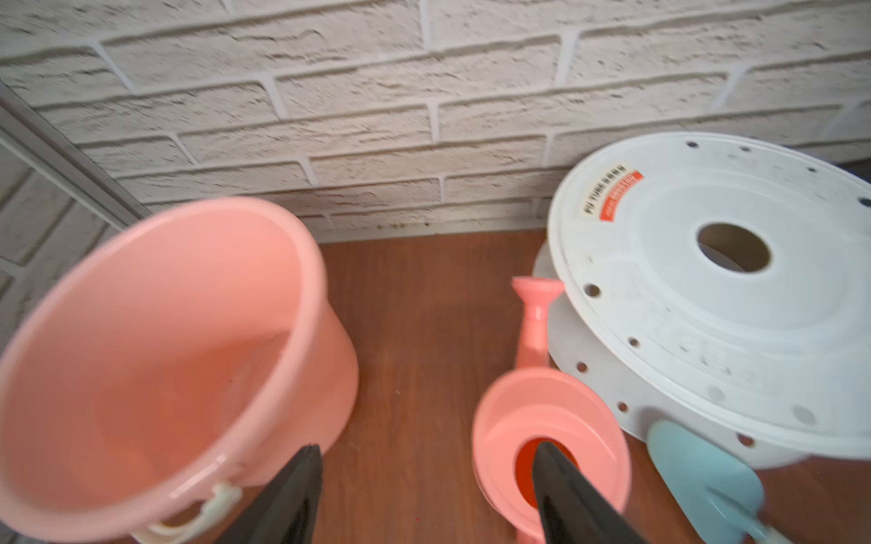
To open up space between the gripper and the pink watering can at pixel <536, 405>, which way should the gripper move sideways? Left.
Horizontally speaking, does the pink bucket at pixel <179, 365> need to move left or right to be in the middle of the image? Right.
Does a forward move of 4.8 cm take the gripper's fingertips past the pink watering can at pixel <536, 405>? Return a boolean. False
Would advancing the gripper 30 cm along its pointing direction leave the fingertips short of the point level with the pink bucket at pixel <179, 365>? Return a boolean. False
